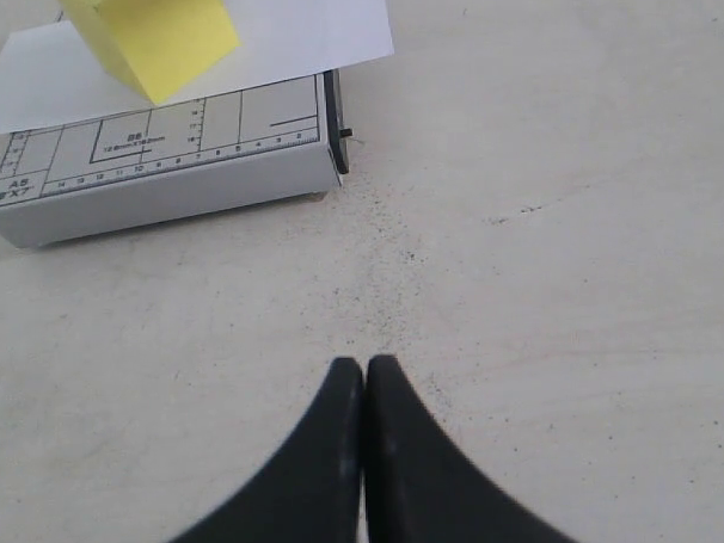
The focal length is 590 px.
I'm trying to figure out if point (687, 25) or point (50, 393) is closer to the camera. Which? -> point (50, 393)
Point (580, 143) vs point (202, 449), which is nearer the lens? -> point (202, 449)
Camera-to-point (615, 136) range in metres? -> 0.282 m
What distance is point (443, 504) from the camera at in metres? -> 0.070 m
